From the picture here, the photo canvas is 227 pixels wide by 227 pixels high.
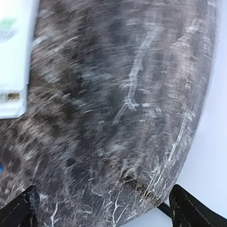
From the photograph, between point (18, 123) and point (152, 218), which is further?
point (152, 218)

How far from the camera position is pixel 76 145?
0.236 meters

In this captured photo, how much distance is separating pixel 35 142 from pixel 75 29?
153 mm

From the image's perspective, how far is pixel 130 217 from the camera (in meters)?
0.439

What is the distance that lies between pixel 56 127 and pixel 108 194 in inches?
8.08

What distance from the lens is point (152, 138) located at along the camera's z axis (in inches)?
13.94

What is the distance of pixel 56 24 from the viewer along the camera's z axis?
6.44 inches

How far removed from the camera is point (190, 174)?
561 millimetres

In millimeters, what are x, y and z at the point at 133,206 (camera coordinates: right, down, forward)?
(60, 271, 419)

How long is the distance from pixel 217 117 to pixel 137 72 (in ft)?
1.329

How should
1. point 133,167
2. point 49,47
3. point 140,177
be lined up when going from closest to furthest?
point 49,47
point 133,167
point 140,177

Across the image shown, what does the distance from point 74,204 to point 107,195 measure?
8.0 cm

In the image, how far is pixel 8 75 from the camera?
13.7cm

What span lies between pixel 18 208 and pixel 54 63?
0.526 feet

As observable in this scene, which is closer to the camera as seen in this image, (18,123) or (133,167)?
(18,123)

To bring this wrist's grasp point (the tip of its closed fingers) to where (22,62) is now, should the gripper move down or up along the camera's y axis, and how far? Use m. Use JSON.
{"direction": "up", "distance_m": 0.105}

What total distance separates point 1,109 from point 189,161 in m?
0.627

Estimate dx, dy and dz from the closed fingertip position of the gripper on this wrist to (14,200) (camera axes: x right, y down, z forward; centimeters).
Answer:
(-4.8, -0.5, -2.6)

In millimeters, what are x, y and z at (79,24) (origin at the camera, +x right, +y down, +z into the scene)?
(-42, -113, 181)

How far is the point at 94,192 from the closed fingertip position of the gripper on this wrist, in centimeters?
22.8

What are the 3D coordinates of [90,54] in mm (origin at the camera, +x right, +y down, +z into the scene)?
(-31, -78, 205)

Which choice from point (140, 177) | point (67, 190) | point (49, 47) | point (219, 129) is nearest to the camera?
point (49, 47)

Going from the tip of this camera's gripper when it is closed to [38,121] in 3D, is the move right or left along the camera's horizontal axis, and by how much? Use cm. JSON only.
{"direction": "left", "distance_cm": 8.8}

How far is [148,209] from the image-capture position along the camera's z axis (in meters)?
0.508

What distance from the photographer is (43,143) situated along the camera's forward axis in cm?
20.1

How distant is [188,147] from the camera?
52.4 cm

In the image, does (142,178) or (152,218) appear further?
(152,218)
